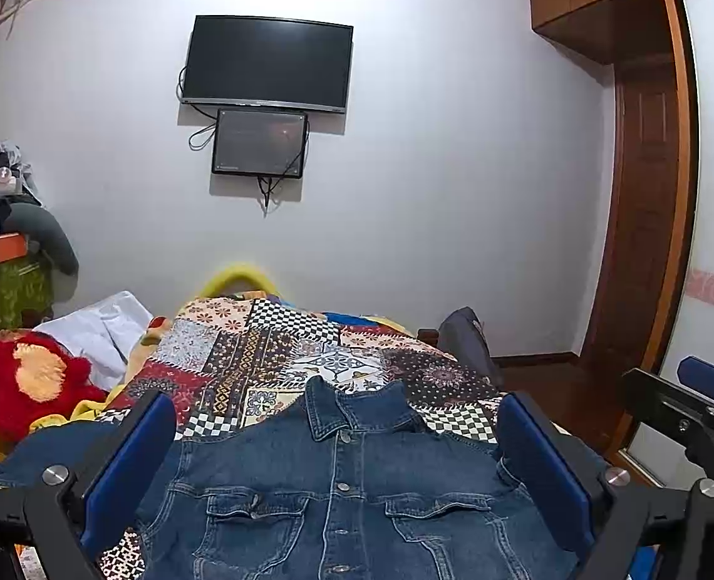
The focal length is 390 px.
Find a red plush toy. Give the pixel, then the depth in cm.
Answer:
[29,382], 50.8 cm

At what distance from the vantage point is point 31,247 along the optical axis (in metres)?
1.24

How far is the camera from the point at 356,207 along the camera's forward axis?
178.8 centimetres

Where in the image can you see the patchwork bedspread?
(285,357)

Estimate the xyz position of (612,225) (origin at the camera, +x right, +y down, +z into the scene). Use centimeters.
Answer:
(162.1, -39.8, 202.3)

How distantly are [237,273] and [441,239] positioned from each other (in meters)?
1.02

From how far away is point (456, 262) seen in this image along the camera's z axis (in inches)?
78.00

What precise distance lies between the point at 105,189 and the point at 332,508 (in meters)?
1.74

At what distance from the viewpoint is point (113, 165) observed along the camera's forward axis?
4.825ft

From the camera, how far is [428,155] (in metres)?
1.79

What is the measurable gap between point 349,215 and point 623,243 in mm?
1672

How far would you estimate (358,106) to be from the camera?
166.1 cm

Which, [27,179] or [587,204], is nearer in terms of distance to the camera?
[27,179]

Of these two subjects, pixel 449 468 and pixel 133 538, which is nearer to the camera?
pixel 133 538

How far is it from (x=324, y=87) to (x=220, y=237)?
2.731ft

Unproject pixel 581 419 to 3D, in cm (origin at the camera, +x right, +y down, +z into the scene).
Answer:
(120.7, 69.0, 172.3)

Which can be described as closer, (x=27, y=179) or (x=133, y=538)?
(x=133, y=538)

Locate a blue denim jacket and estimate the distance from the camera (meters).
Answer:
(336, 532), 0.362 meters

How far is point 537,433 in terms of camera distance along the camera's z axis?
3.48 inches

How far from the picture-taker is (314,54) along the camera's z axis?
149.0 cm
